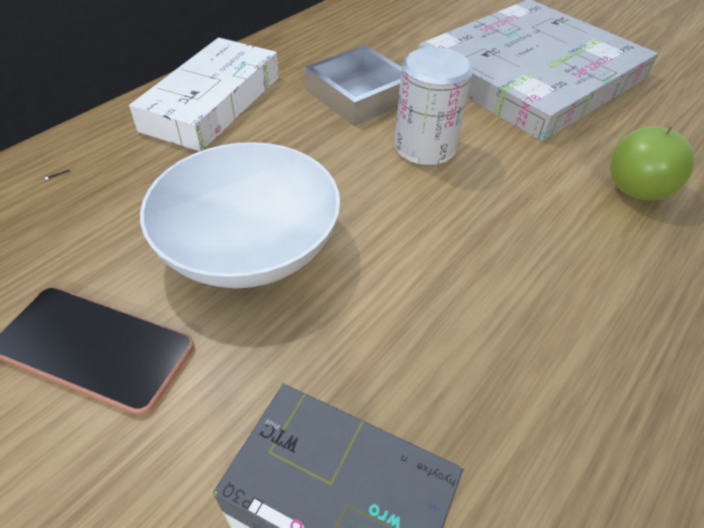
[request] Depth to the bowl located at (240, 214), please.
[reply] Depth: 0.552 m.
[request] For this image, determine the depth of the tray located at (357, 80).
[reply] 0.735 m or so.
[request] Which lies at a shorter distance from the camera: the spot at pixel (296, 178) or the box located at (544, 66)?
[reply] The spot at pixel (296, 178) sits closer.
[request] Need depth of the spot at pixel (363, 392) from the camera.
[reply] 0.426 m or so.
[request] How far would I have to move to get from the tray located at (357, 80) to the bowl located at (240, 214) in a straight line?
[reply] Best guess: 0.299 m.
